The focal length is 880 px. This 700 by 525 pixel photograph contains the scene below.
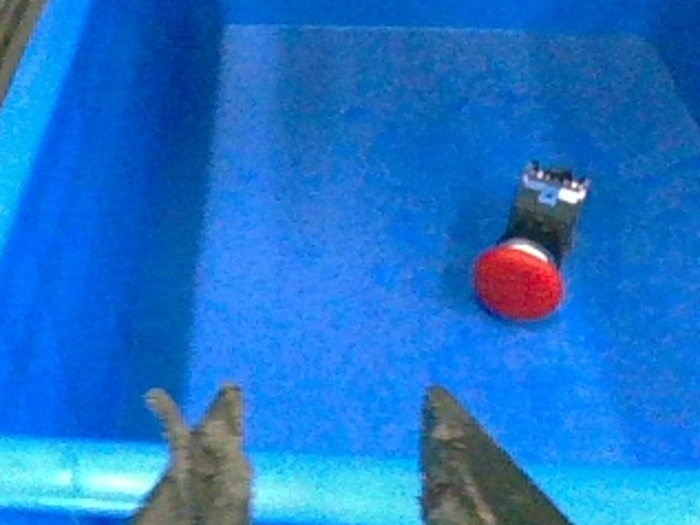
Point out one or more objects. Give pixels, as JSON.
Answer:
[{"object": "blue plastic crate", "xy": [358, 488]}]

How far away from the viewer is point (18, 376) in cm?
20.9

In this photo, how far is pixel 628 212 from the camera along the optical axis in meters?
0.472

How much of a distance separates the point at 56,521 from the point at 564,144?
1.322ft

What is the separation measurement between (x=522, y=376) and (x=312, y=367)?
0.297ft

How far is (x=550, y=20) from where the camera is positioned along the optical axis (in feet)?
1.925

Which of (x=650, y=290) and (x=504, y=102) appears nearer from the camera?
(x=650, y=290)

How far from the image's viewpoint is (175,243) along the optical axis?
43.4 centimetres

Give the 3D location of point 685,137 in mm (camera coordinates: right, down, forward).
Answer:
(191, -72, 520)

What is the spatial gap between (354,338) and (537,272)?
85 millimetres

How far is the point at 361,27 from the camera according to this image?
0.588 meters

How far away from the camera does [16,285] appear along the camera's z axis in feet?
0.681

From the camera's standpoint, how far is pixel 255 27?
58.5 centimetres

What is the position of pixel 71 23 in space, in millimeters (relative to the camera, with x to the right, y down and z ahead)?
(-89, -77, 270)

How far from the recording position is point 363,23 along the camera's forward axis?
1.923 feet

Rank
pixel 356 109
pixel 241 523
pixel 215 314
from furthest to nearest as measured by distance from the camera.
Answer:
1. pixel 356 109
2. pixel 215 314
3. pixel 241 523

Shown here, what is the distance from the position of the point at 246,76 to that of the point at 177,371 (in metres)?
0.233

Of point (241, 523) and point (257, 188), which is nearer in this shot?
point (241, 523)
